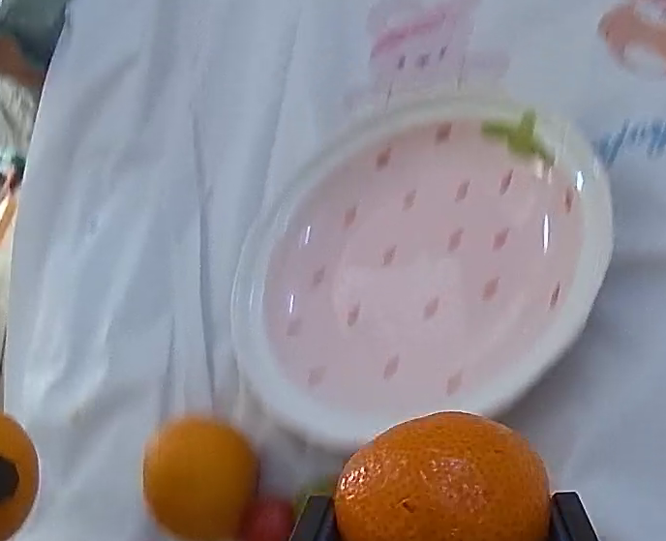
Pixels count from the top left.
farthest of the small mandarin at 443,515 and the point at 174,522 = point at 174,522
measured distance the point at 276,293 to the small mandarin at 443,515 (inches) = 9.6
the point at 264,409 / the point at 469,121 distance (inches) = 7.3
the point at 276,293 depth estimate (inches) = 12.9
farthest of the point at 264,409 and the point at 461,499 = point at 264,409
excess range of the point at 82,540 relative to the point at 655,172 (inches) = 2.6
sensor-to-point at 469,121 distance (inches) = 12.2
